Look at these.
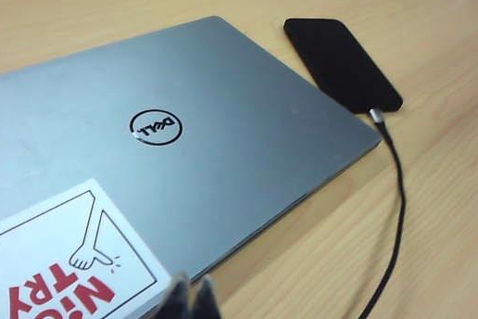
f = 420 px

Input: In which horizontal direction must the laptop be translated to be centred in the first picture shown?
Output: Right.
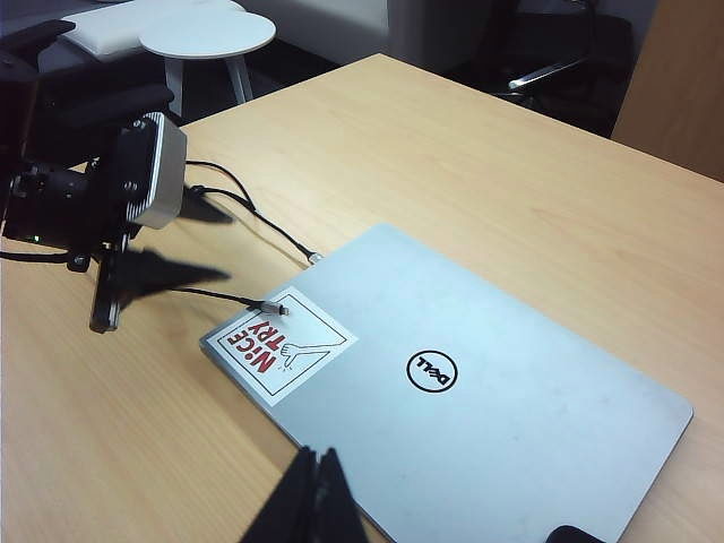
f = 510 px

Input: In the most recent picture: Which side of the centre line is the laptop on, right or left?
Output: Right.
